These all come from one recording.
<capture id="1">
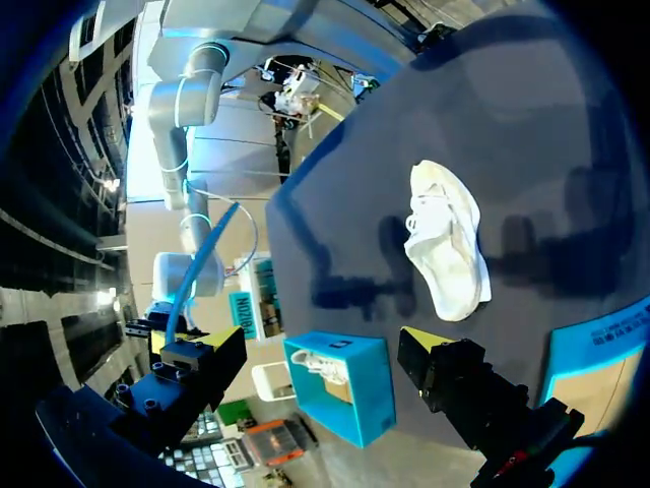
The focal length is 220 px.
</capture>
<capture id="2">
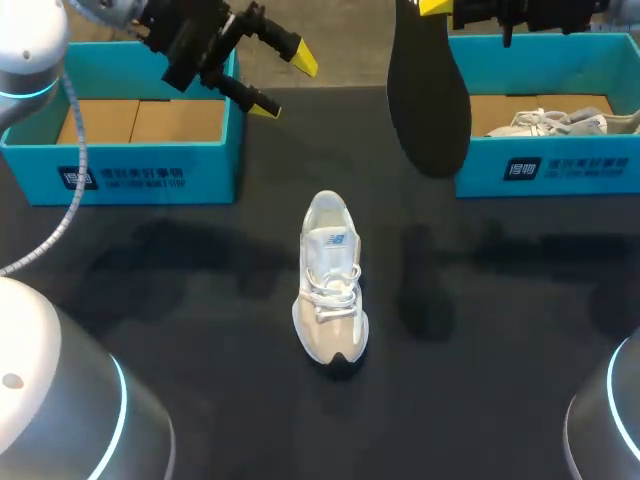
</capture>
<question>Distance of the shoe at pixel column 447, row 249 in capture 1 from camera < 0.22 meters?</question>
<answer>No.</answer>
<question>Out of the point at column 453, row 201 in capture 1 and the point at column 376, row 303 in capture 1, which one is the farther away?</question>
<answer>The point at column 376, row 303 in capture 1.</answer>
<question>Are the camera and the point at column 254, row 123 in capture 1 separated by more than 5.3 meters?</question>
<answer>No.</answer>
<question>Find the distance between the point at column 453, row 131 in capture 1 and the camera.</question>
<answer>Approx. 0.321 meters.</answer>
